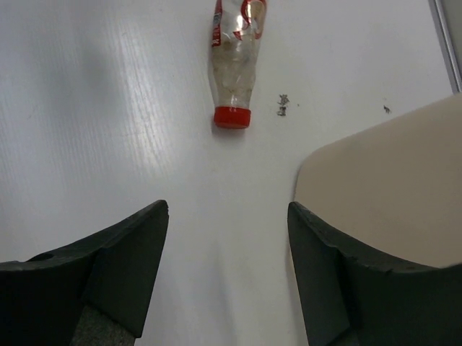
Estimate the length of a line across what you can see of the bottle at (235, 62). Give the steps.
Real size ≈ 4.9 cm
Opposite edges: (212, 59), (255, 65)
Size in pixels = sqrt((255 - 212)^2 + (65 - 59)^2) = 43 px
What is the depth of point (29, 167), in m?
0.268
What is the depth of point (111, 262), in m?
0.085
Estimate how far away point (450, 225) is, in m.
0.149
